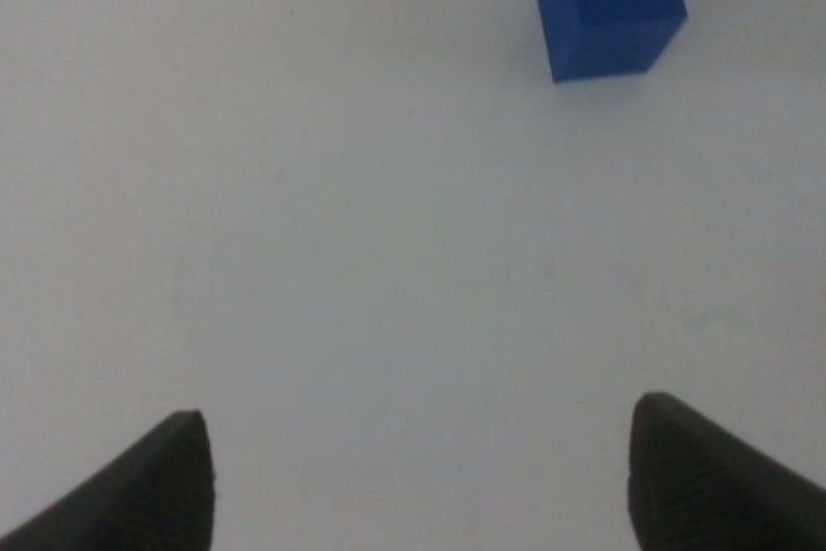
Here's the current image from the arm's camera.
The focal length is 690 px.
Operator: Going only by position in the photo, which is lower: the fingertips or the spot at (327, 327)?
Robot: the fingertips
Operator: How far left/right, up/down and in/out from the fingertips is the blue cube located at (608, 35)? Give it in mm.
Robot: 92 millimetres to the right / 61 millimetres up / 245 millimetres forward
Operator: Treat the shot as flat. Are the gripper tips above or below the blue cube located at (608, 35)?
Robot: below
